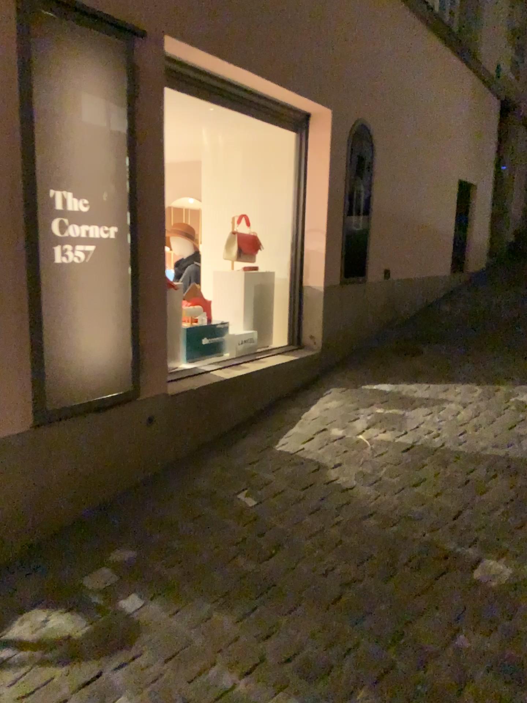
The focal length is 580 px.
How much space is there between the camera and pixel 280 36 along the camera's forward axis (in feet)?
9.84

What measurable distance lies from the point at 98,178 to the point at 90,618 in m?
1.47

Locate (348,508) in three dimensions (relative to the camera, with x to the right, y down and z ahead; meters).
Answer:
(0.33, 0.63, 2.22)

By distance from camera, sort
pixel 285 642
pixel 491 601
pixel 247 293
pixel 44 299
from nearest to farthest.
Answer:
pixel 285 642, pixel 491 601, pixel 44 299, pixel 247 293

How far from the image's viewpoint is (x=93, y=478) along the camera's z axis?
2.28m

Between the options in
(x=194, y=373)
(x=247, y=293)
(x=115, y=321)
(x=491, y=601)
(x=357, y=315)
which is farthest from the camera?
(x=357, y=315)

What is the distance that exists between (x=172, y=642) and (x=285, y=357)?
2.02 meters

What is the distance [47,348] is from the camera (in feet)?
6.61

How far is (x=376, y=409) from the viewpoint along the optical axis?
3.15m

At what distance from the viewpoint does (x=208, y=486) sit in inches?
95.3

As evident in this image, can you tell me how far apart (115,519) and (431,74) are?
444 centimetres

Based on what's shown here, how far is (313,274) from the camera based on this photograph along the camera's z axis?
3711 mm

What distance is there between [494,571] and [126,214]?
182 centimetres

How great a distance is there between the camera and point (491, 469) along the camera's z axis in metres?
2.45

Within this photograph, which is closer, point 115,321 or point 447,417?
point 115,321

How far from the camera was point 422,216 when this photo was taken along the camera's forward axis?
4.95m

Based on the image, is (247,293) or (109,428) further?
(247,293)

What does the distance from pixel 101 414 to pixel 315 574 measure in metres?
1.01

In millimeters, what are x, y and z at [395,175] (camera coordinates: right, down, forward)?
(1028, -1300, 4480)

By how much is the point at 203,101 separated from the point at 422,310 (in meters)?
2.77

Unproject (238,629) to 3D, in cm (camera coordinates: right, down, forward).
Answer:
(-7, 81, 164)

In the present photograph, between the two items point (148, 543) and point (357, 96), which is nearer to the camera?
point (148, 543)

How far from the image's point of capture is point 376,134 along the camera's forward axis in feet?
13.7
